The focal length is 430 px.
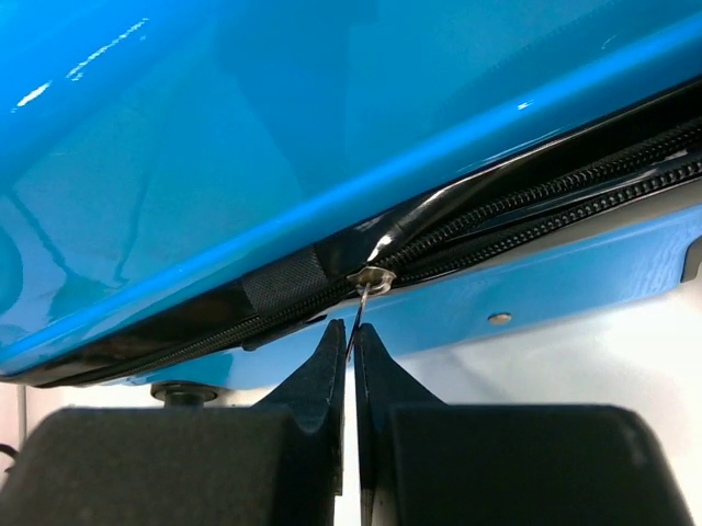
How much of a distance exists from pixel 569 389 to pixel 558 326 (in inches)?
1.19

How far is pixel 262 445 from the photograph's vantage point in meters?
0.032

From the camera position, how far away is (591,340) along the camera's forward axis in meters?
0.198

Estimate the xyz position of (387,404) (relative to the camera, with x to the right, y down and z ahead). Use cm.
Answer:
(0.5, 2.5, 7.9)

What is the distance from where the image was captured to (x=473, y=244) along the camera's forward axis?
115mm

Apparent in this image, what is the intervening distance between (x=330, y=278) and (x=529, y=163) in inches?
2.33

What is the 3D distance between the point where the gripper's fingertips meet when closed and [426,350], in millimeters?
94

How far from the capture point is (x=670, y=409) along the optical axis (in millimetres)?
173

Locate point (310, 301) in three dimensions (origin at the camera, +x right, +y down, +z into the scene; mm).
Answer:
(-14, 10, 130)

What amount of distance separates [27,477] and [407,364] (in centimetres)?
22.1

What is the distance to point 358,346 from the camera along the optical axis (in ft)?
0.391

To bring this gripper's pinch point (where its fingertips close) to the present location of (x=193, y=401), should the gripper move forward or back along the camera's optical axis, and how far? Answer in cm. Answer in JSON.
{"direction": "forward", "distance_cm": 10.6}

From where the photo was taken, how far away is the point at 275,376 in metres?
0.256

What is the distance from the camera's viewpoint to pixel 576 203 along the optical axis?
0.104 m

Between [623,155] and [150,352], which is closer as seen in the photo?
[623,155]

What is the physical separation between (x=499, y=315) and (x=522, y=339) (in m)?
0.036

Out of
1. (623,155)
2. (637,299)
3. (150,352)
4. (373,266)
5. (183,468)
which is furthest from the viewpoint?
(637,299)

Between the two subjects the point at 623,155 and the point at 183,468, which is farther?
the point at 623,155

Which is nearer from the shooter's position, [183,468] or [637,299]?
[183,468]

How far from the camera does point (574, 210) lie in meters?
0.106

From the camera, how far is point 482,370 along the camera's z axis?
21.9 cm

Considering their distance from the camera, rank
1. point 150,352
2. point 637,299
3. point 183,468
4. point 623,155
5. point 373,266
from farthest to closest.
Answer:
point 637,299 → point 150,352 → point 373,266 → point 623,155 → point 183,468

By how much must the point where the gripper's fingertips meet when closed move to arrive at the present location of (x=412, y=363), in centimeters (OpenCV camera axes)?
(3.3, 3.1, 9.2)

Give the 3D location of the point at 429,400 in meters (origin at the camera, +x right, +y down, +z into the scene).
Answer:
(0.013, 0.024, 0.079)

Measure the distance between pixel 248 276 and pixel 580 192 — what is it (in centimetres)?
9.1

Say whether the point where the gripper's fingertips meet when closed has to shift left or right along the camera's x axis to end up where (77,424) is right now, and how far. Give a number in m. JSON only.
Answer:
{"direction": "left", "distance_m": 0.019}
